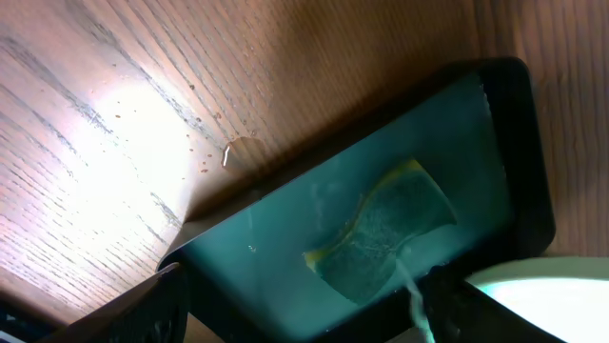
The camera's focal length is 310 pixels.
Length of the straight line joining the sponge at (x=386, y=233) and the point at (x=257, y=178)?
Around 4.1 inches.
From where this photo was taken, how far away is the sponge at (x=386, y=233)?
Around 9.2 inches.
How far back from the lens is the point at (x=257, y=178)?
Around 8.9 inches.
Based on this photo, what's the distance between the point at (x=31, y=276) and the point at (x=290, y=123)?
Around 8.7 inches.
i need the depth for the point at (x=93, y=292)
Around 9.5 inches.
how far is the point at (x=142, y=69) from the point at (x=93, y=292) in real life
Around 7.1 inches.
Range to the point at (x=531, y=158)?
Around 8.9 inches.
